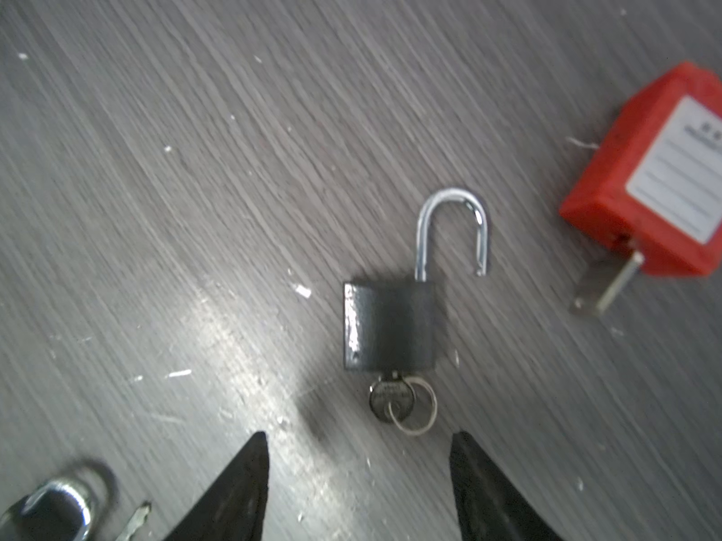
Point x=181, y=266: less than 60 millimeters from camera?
no
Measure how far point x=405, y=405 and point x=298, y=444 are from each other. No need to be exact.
44 millimeters
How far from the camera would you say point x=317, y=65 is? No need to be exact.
113 millimeters
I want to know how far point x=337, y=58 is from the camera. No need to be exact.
113 millimeters
